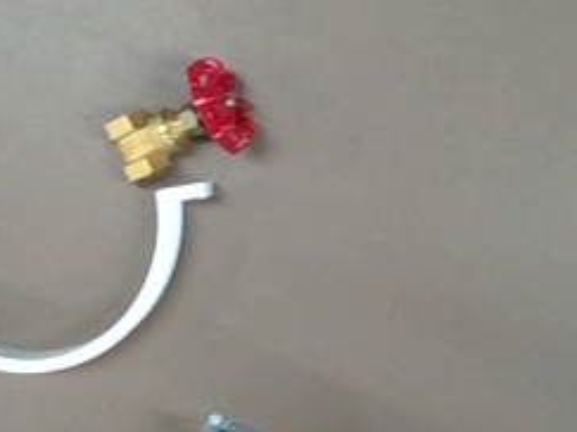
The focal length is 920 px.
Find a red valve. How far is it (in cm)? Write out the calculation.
Position in the image: (224, 112)
Endpoints: (198, 60), (241, 147)
Size in pixels = √((241 − 198)² + (147 − 60)²) = 97 px
Real size ≈ 4.8 cm
Depth = focal length × real size ÷ size in pixels = 920 × 4.8 ÷ 97 = 45.5 cm
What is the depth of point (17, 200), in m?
0.513
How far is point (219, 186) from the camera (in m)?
0.501
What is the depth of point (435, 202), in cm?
49.0
